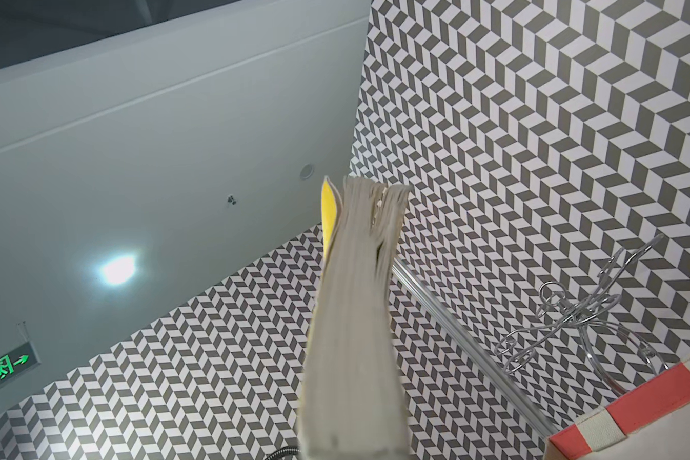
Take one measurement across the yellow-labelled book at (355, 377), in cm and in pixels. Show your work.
True size ≈ 1.8 cm
Edge pixels: (303, 377), (399, 377)
Size in the image = 399 - 303 = 96 px
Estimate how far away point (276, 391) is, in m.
0.832
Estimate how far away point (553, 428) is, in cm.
82.8
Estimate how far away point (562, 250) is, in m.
0.599
